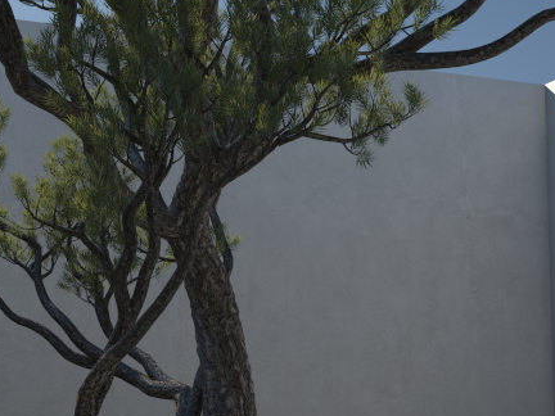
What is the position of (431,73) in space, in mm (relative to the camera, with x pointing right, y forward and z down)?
(883, 6609, -765)

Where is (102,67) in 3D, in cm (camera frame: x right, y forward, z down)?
(-88, 585, -70)

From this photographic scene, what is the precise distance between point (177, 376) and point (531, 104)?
274 centimetres

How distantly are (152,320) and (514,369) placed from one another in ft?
15.2

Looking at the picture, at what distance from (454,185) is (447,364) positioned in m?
1.03

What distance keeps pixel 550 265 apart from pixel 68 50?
5059mm

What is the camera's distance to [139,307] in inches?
91.2

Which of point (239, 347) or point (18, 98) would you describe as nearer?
point (239, 347)

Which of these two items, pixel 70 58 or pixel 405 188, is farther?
pixel 405 188

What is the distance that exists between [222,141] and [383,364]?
3.26m

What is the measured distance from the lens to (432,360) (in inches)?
249

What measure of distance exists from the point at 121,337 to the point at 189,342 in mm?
3501

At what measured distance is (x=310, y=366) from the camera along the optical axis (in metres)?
6.02

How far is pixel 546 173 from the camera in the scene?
6824 mm

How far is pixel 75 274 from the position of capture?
3.40 meters

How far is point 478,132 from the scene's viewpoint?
6.68 meters

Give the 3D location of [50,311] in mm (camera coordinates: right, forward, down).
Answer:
(-623, 3137, 285)

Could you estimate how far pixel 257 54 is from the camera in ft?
7.08

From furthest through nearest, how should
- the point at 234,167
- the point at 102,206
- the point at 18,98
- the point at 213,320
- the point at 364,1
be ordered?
the point at 18,98, the point at 213,320, the point at 102,206, the point at 234,167, the point at 364,1

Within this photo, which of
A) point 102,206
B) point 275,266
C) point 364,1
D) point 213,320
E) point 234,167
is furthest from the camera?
point 275,266

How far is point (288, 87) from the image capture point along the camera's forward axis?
2.05 metres

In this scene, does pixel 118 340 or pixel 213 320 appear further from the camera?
pixel 213 320

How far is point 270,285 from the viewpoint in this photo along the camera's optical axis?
19.7 ft
